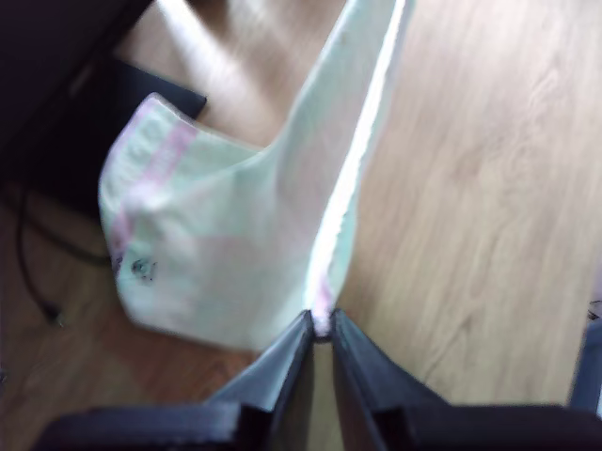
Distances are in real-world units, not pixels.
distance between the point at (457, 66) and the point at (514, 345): 311 millimetres
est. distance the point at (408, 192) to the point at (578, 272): 174 millimetres
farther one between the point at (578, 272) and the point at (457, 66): The point at (457, 66)
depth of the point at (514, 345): 385 millimetres
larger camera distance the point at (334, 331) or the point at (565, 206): The point at (565, 206)
